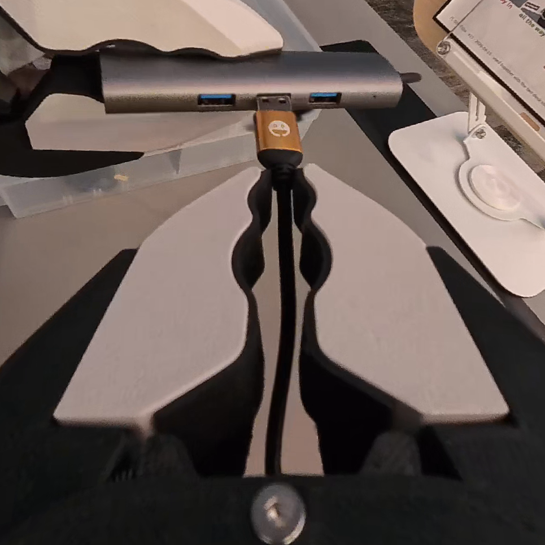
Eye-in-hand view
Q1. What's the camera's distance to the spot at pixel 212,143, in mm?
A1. ~380 mm

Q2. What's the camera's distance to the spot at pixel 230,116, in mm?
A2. ~169 mm

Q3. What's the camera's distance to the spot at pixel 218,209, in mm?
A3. ~107 mm

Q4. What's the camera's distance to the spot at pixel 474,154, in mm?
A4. ~514 mm

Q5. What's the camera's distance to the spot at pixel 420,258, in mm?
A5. ~93 mm

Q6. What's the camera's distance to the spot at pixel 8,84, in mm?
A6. ~154 mm

